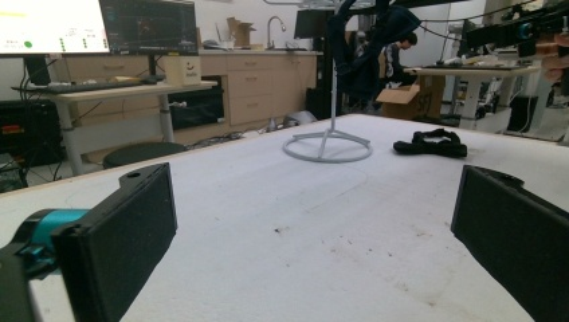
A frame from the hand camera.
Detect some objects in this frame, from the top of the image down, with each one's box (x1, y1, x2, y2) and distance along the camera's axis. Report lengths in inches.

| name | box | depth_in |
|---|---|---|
| computer monitor | [0, 0, 109, 58] | 52.4 |
| computer monitor | [99, 0, 197, 55] | 64.6 |
| computer monitor | [294, 9, 333, 39] | 118.8 |
| cardboard box | [227, 17, 255, 47] | 116.2 |
| cardboard box | [162, 56, 201, 86] | 59.4 |
| cardboard box | [376, 75, 446, 119] | 86.7 |
| gray metal stand | [283, 75, 373, 164] | 18.0 |
| wooden drawer cabinet | [229, 95, 272, 125] | 119.2 |
| black computer tower | [0, 99, 64, 168] | 80.5 |
| black strap | [393, 129, 467, 158] | 16.5 |
| black round stool | [103, 142, 187, 169] | 45.6 |

